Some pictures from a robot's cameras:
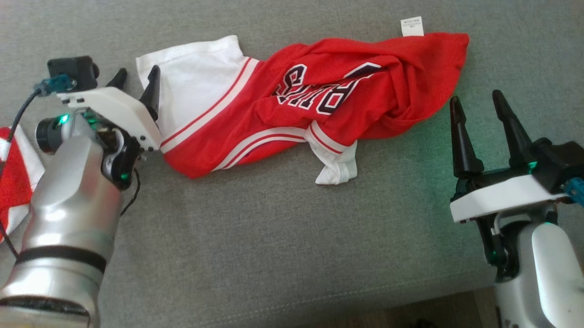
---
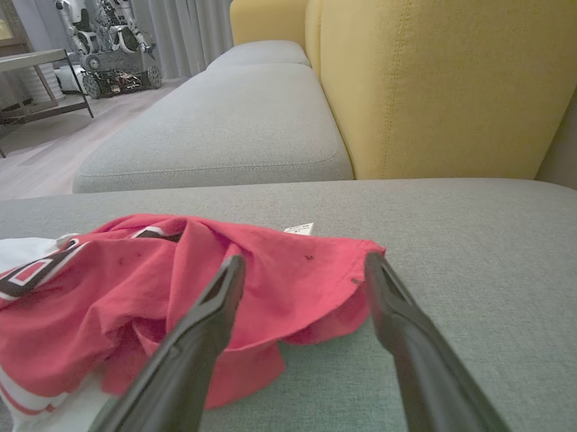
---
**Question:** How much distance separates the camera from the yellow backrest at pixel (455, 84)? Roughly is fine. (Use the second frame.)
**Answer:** about 42 centimetres

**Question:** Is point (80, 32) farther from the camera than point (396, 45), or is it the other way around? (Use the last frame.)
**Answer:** point (80, 32)

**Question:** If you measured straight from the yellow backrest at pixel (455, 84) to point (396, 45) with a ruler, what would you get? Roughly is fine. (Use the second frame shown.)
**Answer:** about 10 centimetres

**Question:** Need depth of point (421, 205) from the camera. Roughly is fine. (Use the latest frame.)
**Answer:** about 33 centimetres

